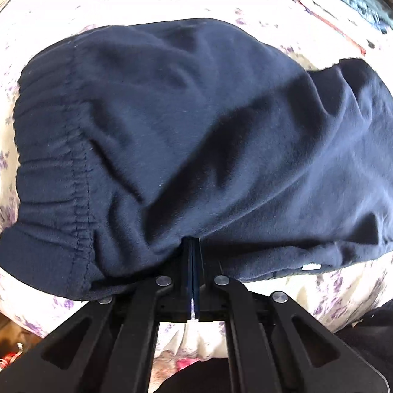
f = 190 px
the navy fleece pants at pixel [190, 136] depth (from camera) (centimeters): 10
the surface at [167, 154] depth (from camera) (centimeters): 10
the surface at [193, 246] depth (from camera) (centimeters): 10
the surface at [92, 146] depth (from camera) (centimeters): 8
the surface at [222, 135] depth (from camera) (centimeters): 10
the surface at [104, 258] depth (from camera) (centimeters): 8
